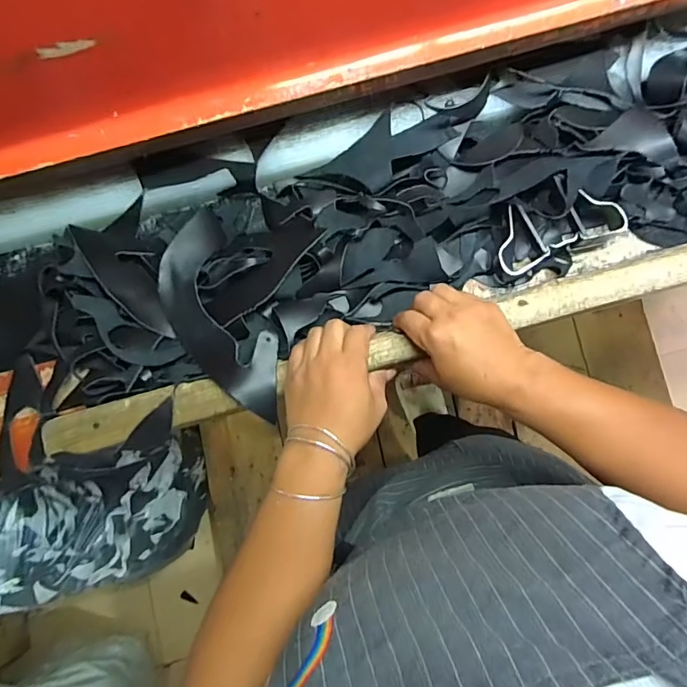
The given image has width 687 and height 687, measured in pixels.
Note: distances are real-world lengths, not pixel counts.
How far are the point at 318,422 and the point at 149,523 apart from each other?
3.324 ft

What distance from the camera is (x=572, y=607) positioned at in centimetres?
20.3

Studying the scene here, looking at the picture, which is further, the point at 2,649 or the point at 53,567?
the point at 2,649

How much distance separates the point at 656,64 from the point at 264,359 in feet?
1.714

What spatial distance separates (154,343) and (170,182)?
0.576 feet

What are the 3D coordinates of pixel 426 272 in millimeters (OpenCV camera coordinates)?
(85, -71, 456)

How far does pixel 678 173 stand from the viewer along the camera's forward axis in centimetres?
46.4

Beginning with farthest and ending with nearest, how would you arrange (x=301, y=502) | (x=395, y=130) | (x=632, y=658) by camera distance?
1. (x=395, y=130)
2. (x=301, y=502)
3. (x=632, y=658)

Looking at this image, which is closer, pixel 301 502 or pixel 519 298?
pixel 301 502

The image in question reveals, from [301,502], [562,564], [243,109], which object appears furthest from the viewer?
[243,109]

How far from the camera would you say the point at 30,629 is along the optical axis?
136.5cm

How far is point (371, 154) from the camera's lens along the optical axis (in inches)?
18.69

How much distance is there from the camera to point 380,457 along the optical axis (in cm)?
133.1

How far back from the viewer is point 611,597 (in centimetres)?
20.1

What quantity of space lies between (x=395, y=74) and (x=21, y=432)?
51.5 centimetres

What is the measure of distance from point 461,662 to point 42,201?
57.2 cm

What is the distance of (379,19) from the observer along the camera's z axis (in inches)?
15.38

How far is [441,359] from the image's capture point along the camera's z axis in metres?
0.386

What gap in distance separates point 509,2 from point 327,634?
1.701ft

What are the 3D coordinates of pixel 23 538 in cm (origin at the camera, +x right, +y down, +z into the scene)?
(-64.0, 39.1, 97.1)

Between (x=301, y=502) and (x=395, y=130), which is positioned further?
(x=395, y=130)

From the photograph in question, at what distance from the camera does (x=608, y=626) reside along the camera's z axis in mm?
191

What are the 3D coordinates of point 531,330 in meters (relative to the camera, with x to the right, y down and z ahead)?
(0.553, -0.040, 1.315)
